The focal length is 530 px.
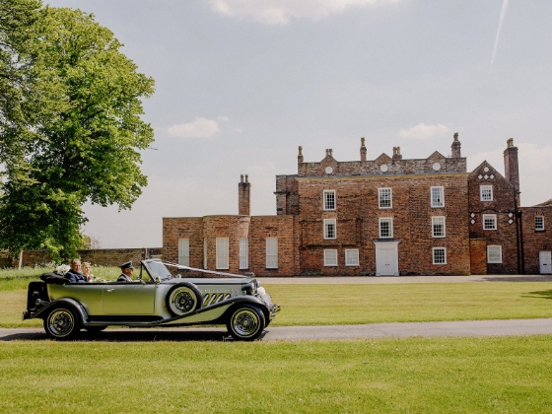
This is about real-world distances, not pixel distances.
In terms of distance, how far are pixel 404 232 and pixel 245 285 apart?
108ft

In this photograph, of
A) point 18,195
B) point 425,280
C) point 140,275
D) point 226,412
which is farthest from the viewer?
point 425,280

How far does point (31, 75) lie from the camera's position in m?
23.6

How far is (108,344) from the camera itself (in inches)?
388

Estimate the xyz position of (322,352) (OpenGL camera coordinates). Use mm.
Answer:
(772, -2397, -8795)

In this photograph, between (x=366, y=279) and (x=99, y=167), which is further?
(x=366, y=279)

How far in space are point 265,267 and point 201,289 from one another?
3021 cm

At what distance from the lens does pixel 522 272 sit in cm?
4330

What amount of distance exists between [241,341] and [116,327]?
13.6 feet

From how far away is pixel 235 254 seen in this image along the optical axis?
39.9 metres

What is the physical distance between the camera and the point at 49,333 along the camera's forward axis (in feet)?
35.2

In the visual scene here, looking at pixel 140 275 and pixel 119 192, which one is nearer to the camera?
pixel 140 275

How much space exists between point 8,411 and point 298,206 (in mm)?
42049

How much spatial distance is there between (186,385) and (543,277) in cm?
3450

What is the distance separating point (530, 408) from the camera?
5.92 metres

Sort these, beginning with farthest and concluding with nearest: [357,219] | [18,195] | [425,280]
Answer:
1. [357,219]
2. [425,280]
3. [18,195]

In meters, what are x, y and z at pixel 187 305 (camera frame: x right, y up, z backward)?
(-1.77, -1.97, -10.68)

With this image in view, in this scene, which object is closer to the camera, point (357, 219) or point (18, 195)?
point (18, 195)

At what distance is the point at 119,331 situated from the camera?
476 inches

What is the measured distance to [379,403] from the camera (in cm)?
604

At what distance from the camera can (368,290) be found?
24.2 meters

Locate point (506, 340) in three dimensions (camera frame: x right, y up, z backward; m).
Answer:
(4.21, -2.45, -9.79)

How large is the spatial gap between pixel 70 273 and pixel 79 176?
62.0 feet
